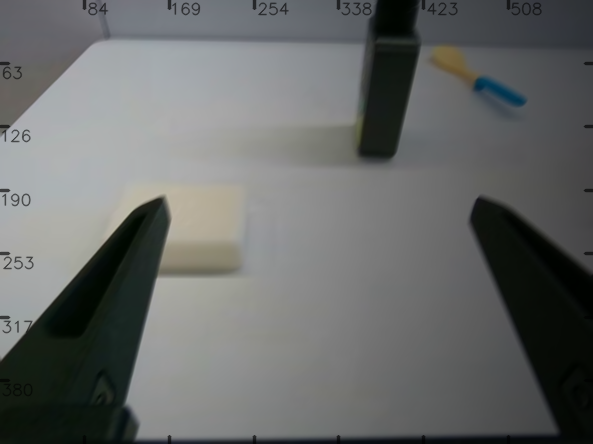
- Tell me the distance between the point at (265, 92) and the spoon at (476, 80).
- Roughly 9.7 in.
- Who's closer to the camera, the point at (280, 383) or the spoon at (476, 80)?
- The point at (280, 383).
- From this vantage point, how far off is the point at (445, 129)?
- Roughly 15.9 in.
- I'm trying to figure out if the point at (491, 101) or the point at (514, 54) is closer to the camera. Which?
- The point at (491, 101).
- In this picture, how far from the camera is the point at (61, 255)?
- Roughly 10.4 in.
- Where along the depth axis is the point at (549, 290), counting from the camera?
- Roughly 3.3 in.
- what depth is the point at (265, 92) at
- Roughly 18.0 in.
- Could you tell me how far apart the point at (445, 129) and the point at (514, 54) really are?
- Roughly 10.7 in.
